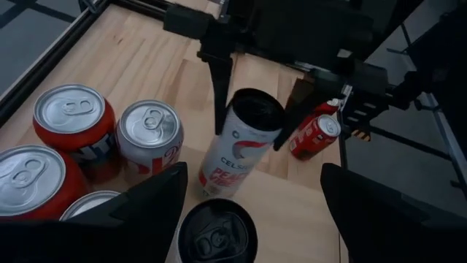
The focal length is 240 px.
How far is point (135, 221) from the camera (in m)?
0.062
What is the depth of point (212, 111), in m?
0.579
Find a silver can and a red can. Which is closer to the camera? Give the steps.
Silver can: pixel (149, 128), depth ≈ 21.8 cm
Red can: pixel (319, 132), depth ≈ 49.0 cm
Comparison: 21.8 < 49.0
Closer to the camera: silver can
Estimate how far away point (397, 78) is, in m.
2.540
